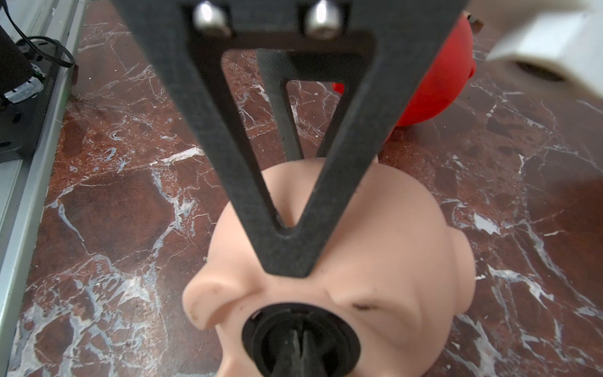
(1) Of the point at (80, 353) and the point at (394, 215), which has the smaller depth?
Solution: the point at (394, 215)
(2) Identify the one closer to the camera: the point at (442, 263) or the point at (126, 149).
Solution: the point at (442, 263)
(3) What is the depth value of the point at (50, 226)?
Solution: 7.4 in
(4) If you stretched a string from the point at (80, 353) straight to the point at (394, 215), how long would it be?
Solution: 7.6 in
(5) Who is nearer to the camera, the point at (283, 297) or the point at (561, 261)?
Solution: the point at (283, 297)
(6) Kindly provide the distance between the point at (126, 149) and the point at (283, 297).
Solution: 9.3 in
